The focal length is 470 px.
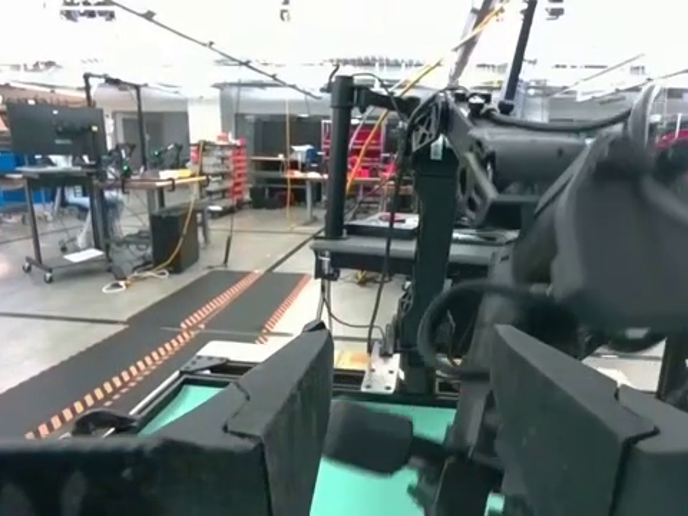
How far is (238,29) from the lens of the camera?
5.187m

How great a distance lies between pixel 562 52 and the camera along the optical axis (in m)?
4.619

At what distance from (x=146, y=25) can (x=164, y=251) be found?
2744 mm

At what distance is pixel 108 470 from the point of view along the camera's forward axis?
0.118ft

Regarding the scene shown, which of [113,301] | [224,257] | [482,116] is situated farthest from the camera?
[224,257]

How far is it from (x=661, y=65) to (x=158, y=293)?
526.9cm

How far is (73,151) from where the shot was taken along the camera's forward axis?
13.915ft

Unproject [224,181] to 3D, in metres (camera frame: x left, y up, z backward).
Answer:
(1.425, 0.918, -5.665)

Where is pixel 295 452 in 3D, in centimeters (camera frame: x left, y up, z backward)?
(0.7, -3.1, -7.3)

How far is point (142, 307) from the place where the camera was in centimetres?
348.5

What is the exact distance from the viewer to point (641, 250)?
16.2 cm

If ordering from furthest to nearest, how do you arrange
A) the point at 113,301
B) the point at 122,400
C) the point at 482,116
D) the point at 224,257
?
the point at 224,257 > the point at 113,301 > the point at 122,400 > the point at 482,116

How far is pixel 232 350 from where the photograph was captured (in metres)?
0.868

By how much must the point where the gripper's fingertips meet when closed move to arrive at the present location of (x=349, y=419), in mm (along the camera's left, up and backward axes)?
(14, -53, -100)

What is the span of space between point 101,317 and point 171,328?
0.610m

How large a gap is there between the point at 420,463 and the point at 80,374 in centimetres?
274.0

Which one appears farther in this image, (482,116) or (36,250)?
(36,250)

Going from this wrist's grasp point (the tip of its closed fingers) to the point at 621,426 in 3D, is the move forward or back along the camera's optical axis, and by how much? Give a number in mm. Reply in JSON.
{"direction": "back", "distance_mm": 49}

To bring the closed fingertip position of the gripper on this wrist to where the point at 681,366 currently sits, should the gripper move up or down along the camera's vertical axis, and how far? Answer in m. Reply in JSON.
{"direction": "down", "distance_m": 0.127}

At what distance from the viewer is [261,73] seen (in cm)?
542.5

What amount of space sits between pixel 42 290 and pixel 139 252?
0.874m

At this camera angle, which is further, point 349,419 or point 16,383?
point 16,383

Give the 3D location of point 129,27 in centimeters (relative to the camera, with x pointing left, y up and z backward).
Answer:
(236.5, 254.8, -526.6)

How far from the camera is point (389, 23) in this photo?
4825 mm

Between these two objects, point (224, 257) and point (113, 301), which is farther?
point (224, 257)

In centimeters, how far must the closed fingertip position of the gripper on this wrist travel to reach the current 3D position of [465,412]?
14.7

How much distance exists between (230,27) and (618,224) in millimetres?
5786
